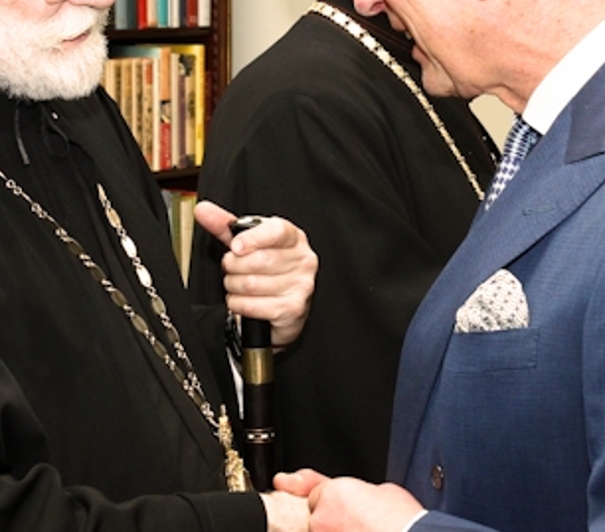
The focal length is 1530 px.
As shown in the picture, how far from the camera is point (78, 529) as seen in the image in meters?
1.81

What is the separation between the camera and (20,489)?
175 centimetres

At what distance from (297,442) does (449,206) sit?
18.7 inches

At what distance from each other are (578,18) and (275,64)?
1.04 meters

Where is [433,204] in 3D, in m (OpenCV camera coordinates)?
(0.22, -0.10, 2.60)

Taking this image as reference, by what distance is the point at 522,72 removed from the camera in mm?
1668

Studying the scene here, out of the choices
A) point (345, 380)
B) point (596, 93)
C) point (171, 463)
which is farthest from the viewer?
point (345, 380)

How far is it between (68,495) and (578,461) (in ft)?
2.03

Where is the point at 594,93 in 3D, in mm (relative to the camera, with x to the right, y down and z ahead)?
(306, -180, 1595)

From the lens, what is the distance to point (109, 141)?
2.31 m

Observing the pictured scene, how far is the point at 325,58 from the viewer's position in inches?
102

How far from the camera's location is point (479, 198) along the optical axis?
2.65 m

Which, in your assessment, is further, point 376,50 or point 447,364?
point 376,50

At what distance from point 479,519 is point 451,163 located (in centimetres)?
109

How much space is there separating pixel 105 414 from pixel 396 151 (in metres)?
0.84

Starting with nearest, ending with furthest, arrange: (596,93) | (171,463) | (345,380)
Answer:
1. (596,93)
2. (171,463)
3. (345,380)

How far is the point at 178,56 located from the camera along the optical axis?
5.56 m

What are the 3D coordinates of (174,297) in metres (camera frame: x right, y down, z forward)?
(-0.18, 0.05, 2.21)

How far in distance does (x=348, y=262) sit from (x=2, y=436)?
815mm

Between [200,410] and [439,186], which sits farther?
[439,186]

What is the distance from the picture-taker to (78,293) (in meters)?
2.00

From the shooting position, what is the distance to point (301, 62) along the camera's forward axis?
2.58 meters
